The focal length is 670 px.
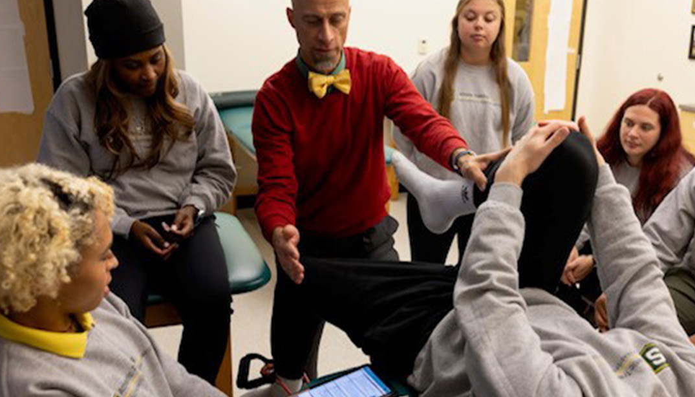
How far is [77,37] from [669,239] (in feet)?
10.6

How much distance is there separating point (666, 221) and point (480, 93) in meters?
0.82

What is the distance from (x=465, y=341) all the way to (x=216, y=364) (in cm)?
91

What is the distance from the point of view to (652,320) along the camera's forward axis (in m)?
1.20

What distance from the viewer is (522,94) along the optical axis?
255cm

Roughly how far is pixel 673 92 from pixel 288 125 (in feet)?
14.1

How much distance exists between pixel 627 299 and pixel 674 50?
4507 mm

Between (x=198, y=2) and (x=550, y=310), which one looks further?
(x=198, y=2)

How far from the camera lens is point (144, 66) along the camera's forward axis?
6.00 ft

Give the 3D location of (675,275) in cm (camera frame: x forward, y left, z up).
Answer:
(211, -106, -25)

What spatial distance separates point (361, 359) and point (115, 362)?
5.32 feet

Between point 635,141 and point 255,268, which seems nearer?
point 255,268

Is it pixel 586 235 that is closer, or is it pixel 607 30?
pixel 586 235

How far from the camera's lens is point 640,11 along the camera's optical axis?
5.33 meters

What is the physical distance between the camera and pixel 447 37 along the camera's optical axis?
4.77 m

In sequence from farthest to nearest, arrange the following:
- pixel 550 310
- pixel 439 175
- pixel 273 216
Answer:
1. pixel 439 175
2. pixel 273 216
3. pixel 550 310

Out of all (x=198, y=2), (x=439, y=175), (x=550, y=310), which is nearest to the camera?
(x=550, y=310)

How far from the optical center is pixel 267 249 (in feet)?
12.8

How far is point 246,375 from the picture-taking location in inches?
66.8

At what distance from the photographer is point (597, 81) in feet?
18.8

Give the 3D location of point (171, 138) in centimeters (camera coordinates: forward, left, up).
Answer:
(194, 50, 17)

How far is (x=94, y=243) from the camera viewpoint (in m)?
1.09

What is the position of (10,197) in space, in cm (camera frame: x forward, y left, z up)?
(101, 49, 0)
